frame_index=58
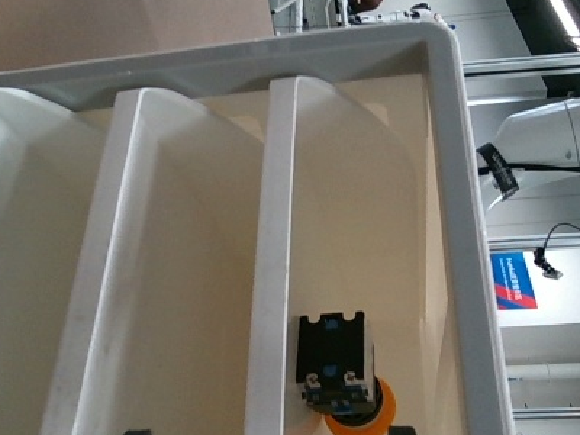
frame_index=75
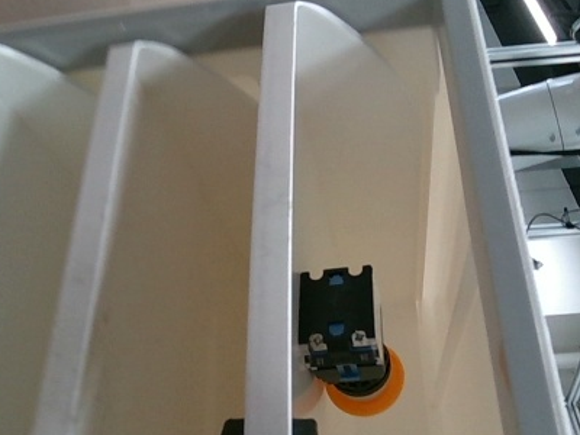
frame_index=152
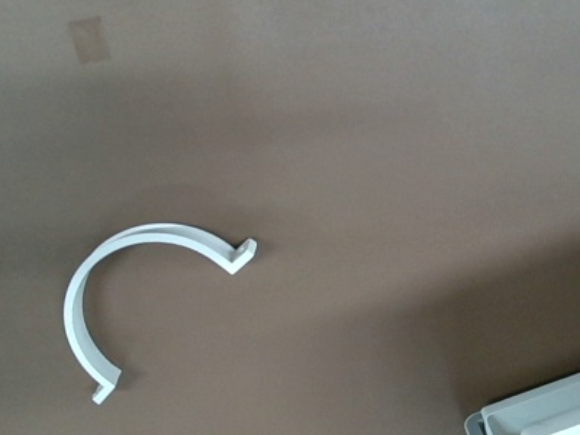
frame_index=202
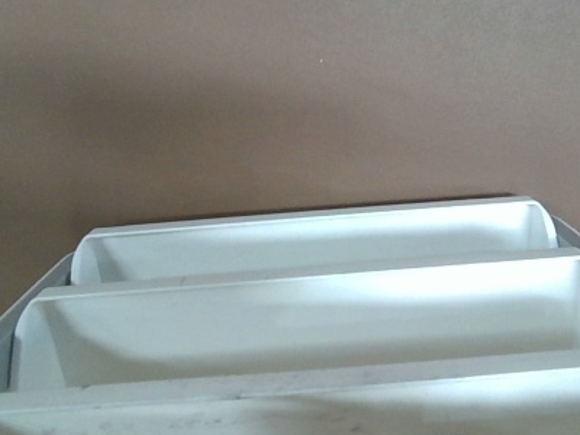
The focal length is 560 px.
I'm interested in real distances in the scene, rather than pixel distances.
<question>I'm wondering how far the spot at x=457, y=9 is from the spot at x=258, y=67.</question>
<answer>4.2 inches</answer>
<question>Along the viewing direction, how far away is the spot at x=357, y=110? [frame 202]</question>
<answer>12.1 inches</answer>
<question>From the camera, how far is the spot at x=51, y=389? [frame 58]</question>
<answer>7.3 inches</answer>
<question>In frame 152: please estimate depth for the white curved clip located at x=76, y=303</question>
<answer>18.3 inches</answer>
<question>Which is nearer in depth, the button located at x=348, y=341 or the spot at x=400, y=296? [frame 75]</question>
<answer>the button located at x=348, y=341</answer>
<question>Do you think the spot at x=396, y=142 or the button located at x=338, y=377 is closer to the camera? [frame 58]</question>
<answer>the button located at x=338, y=377</answer>
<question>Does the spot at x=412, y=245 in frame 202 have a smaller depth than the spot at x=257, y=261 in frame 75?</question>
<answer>nope</answer>
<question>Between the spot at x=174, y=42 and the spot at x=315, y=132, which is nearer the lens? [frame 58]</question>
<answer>the spot at x=315, y=132</answer>
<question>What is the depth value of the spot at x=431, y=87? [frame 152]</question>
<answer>16.7 inches</answer>
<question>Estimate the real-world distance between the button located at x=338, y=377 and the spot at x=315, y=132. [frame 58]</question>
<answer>4.2 inches</answer>
